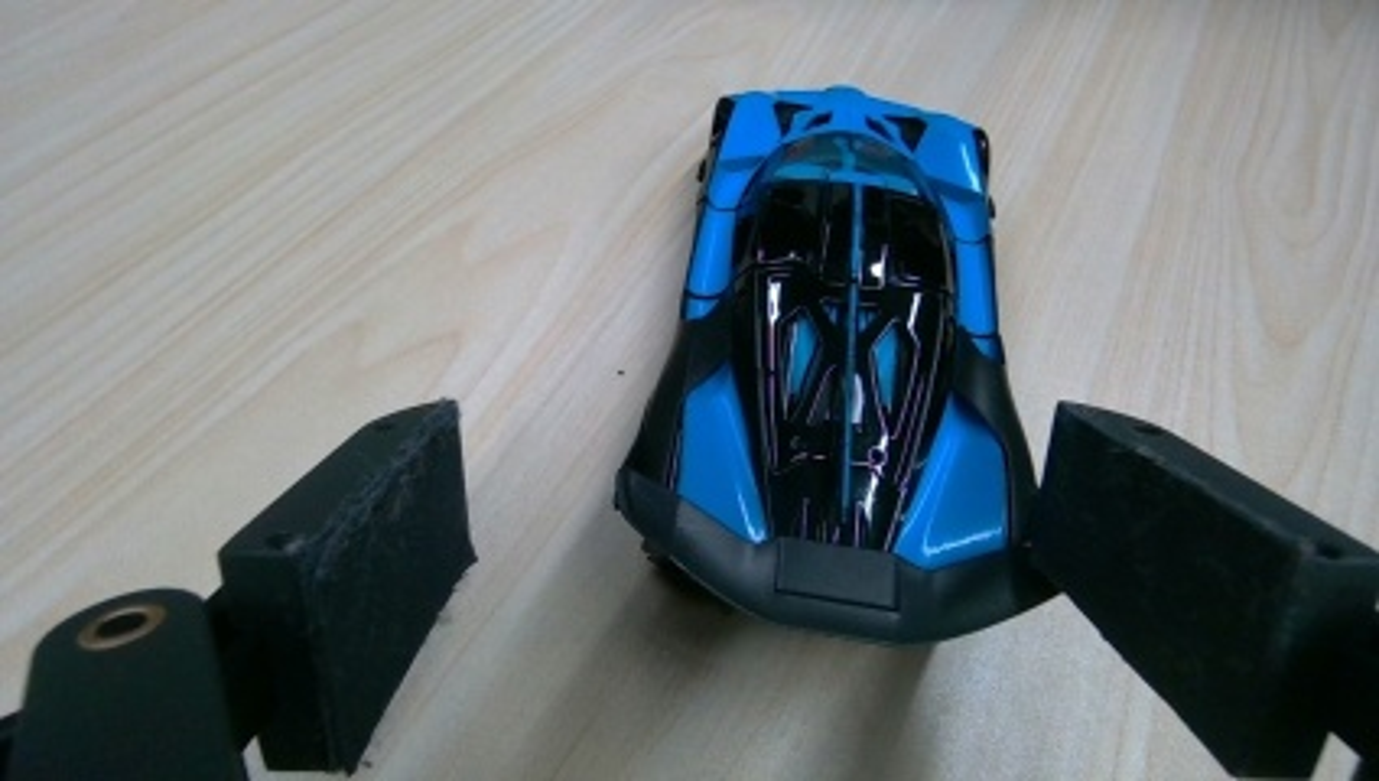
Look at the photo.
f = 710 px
> I'm curious how wide the blue toy car is. I need it in centimetres.
5.9 centimetres.
